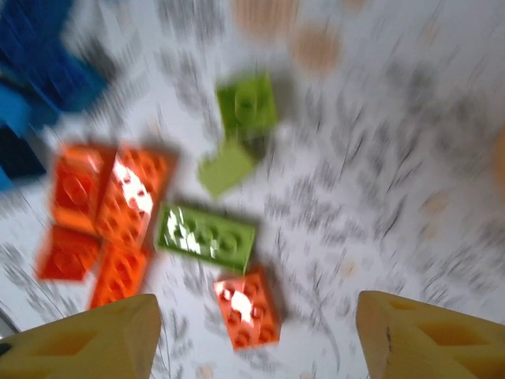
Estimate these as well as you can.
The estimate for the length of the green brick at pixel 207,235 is 0.065 metres.
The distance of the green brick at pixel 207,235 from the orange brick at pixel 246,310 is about 0.056 metres.
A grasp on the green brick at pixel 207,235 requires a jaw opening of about 0.035 metres.
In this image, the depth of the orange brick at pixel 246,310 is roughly 0.202 metres.
